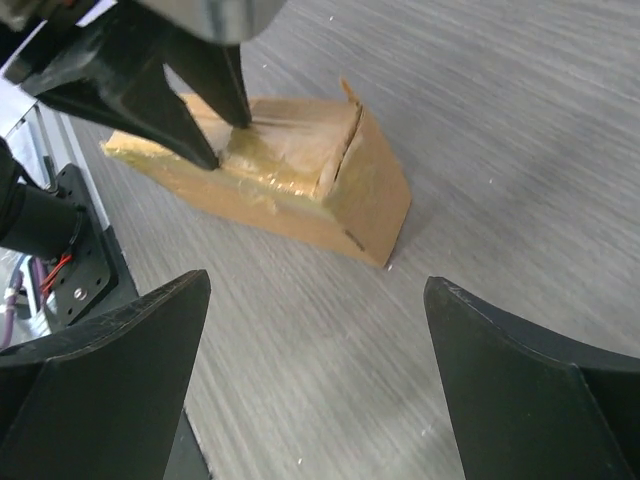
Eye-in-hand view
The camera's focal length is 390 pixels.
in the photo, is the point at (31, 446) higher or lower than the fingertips lower
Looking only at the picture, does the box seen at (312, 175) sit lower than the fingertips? no
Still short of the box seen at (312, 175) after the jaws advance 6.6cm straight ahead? no
